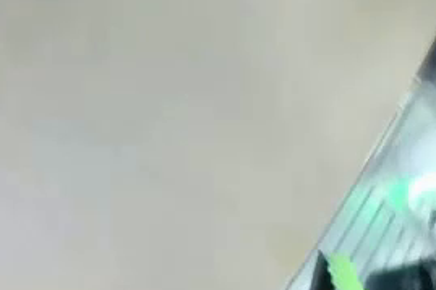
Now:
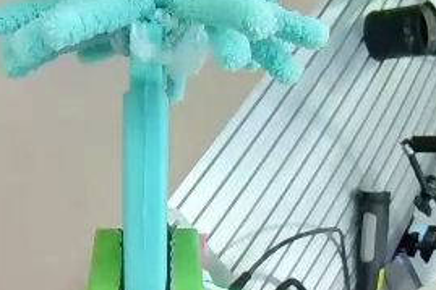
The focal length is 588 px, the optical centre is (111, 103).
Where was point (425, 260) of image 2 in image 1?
out of view
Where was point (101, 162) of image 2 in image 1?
out of view
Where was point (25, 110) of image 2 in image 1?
out of view
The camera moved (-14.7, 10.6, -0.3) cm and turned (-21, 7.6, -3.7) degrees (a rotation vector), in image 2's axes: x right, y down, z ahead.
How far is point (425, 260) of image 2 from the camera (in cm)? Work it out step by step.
Same point in image 1: out of view, so can't triangulate
Estimated depth ≈ 83.8 cm
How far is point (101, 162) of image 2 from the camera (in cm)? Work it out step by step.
Same point in image 1: out of view, so can't triangulate
Estimated depth ≈ 43.2 cm
